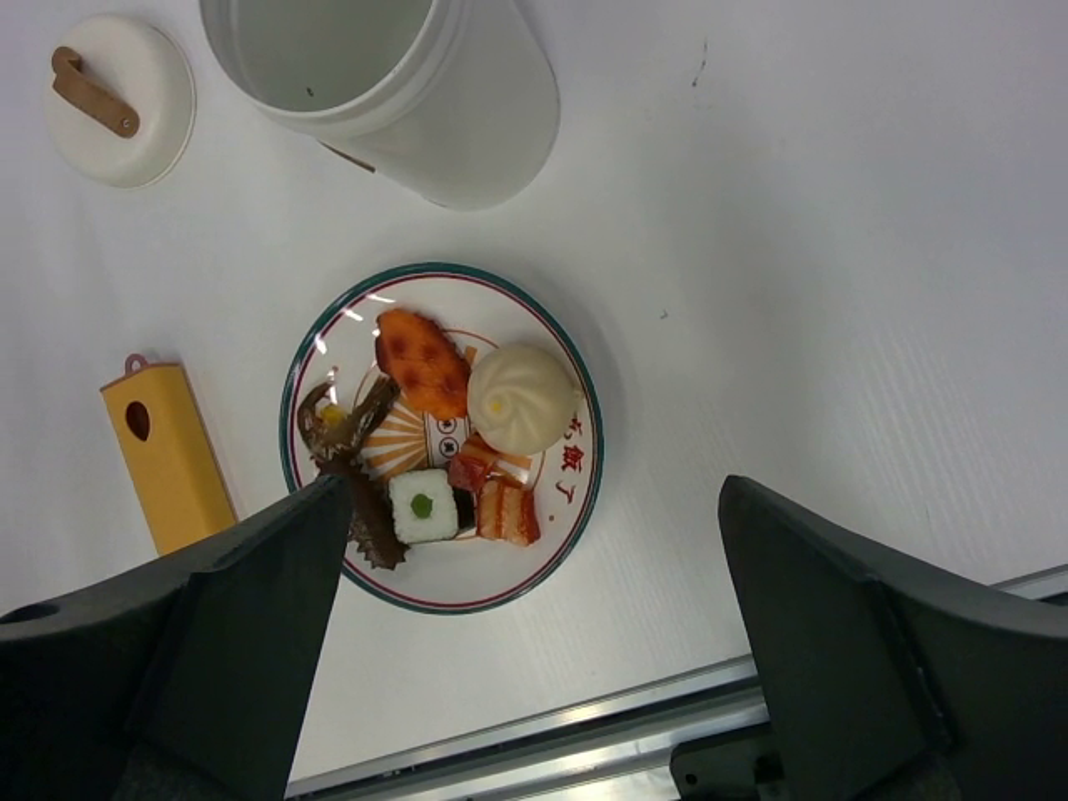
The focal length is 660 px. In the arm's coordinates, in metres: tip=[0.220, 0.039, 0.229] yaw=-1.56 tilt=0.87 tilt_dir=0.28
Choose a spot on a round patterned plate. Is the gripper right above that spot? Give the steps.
Round patterned plate: pixel (458, 576)
Spot straight below the gripper: (658, 428)
Gap right in the picture ≈ -0.113 m
Gap up in the picture ≈ -0.087 m
Picture right, in the arm's axes = (cos(yaw), sin(yaw)) = (cos(-1.56), sin(-1.56)) = (0.011, -1.000)
Picture up, in the arm's axes = (-sin(yaw), cos(yaw)) = (1.000, 0.011)
Move = gap right × picture right + gap up × picture up = -0.113 × (0.011, -1.000) + (-0.087) × (1.000, 0.011) = (-0.088, 0.112) m
Target = tip + move = (0.220, 0.039) + (-0.088, 0.112) = (0.132, 0.151) m
Length of the move = √((-0.088)² + 0.112²) = 0.142 m
Lined up (within 0.02 m)? 0.142 ≥ 0.02, so no
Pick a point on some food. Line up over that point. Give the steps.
Food: pixel (521, 392)
Spot straight below the gripper: (658, 428)
Gap right in the picture ≈ -0.062 m
Gap up in the picture ≈ 0.020 m
Picture right, in the arm's axes = (cos(yaw), sin(yaw)) = (cos(-1.56), sin(-1.56)) = (0.011, -1.000)
Picture up, in the arm's axes = (-sin(yaw), cos(yaw)) = (1.000, 0.011)
Move = gap right × picture right + gap up × picture up = -0.062 × (0.011, -1.000) + 0.020 × (1.000, 0.011) = (0.019, 0.062) m
Target = tip + move = (0.220, 0.039) + (0.019, 0.062) = (0.239, 0.101) m
Length of the move = √(0.019² + 0.062²) = 0.065 m
Already lined up (within 0.02 m)? 0.065 ≥ 0.02, so no
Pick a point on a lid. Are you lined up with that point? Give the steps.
Lid: pixel (120, 100)
Spot straight below the gripper: (658, 428)
Gap right in the picture ≈ -0.335 m
Gap up in the picture ≈ 0.207 m
Picture right, in the arm's axes = (cos(yaw), sin(yaw)) = (cos(-1.56), sin(-1.56)) = (0.011, -1.000)
Picture up, in the arm's axes = (-sin(yaw), cos(yaw)) = (1.000, 0.011)
Move = gap right × picture right + gap up × picture up = -0.335 × (0.011, -1.000) + 0.207 × (1.000, 0.011) = (0.203, 0.337) m
Target = tip + move = (0.220, 0.039) + (0.203, 0.337) = (0.423, 0.376) m
Length of the move = √(0.203² + 0.337²) = 0.393 m
Lined up (within 0.02 m)? 0.393 ≥ 0.02, so no
